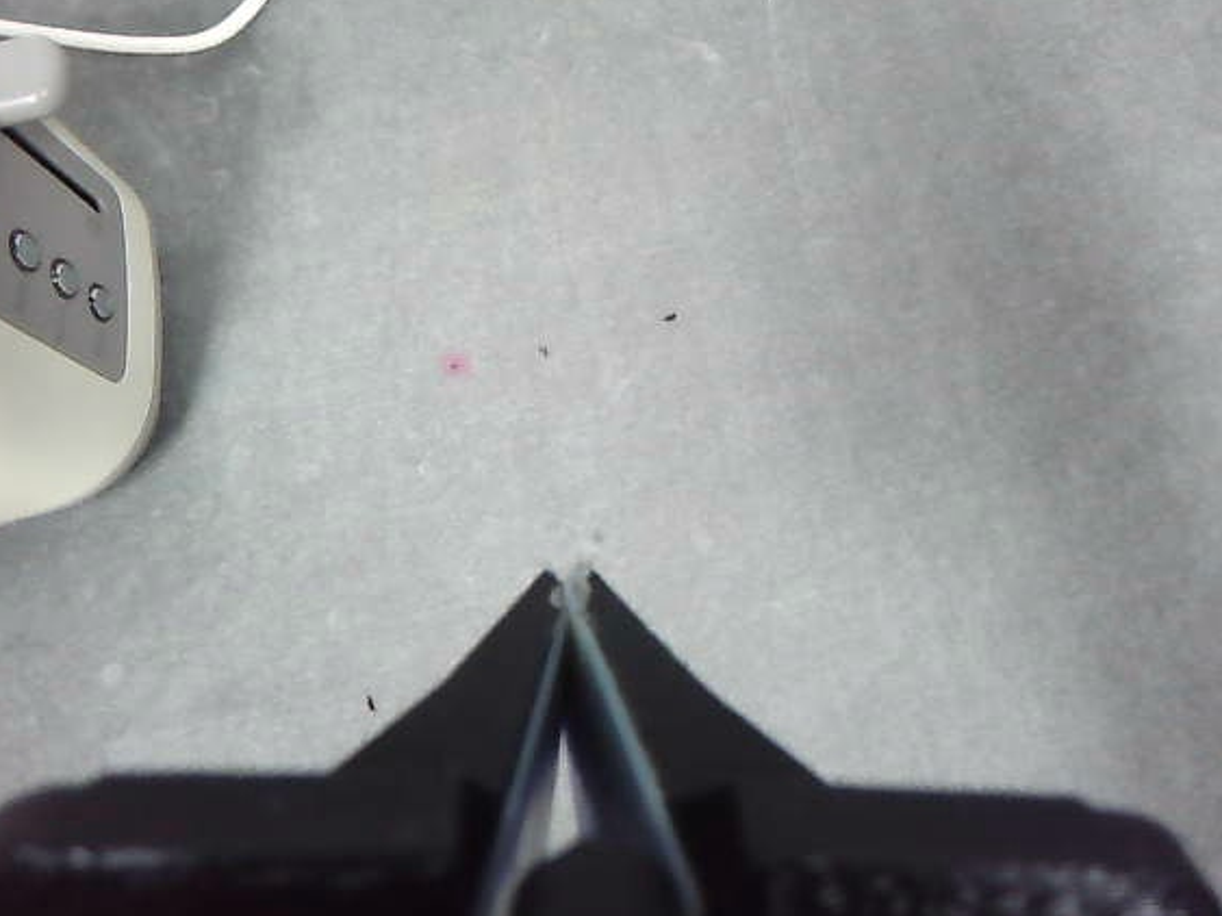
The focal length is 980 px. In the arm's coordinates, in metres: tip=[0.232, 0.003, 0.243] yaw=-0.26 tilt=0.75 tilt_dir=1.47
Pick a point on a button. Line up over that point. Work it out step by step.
Button: at (16, 83)
Where the gripper would land: (671, 702)
Offset right in the picture ≈ -0.177 m
Offset up in the picture ≈ 0.164 m
Picture right, in the arm's axes = (cos(yaw), sin(yaw)) = (cos(-0.26), sin(-0.26)) = (0.966, -0.257)
Picture up, in the arm's axes = (-sin(yaw), cos(yaw)) = (0.257, 0.966)
Move = offset right * picture right + offset up * picture up = -0.177 * (0.966, -0.257) + 0.164 * (0.257, 0.966) = (-0.129, 0.204) m
New position = tip + move = (0.232, 0.003) + (-0.129, 0.204) = (0.103, 0.207) m
Distance to move = sqrt((-0.129)^2 + 0.204^2) = 0.241 m
Already lined up (within 0.02 m)? 0.241 >= 0.02, so no
